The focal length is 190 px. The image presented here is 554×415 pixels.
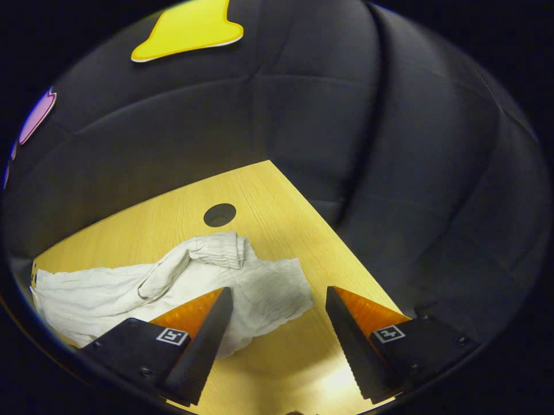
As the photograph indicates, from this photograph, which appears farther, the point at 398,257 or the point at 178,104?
the point at 398,257

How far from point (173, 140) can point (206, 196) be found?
14.0 centimetres

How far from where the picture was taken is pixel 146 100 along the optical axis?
0.582ft

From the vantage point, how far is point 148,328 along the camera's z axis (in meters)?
0.058

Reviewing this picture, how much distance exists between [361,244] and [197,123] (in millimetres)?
512

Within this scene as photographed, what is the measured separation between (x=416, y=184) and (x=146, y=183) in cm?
57.9

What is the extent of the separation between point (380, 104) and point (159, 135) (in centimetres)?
43.5

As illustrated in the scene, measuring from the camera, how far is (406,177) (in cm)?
33.3

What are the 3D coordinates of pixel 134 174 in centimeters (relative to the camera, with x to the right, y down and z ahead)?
(-27.9, -7.5, 27.9)

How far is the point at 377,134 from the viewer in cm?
33.4

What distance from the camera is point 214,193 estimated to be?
348 millimetres

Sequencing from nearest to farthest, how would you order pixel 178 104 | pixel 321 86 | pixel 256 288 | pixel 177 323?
pixel 177 323, pixel 256 288, pixel 178 104, pixel 321 86

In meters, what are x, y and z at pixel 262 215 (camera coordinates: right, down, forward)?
(-0.022, 0.014, 0.285)

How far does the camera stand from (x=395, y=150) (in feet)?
1.059

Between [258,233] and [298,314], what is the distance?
0.451ft

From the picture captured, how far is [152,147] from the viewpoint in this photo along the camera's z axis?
10.12 inches

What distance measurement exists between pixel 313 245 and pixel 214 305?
15.2 centimetres

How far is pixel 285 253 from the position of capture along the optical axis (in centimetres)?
22.1

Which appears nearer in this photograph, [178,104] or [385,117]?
[178,104]

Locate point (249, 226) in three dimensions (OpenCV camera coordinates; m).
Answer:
(-0.040, 0.031, 0.266)

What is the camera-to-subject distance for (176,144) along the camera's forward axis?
279 mm

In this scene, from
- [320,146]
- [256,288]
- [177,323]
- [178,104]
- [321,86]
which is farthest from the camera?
[320,146]

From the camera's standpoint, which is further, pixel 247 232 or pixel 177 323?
pixel 247 232
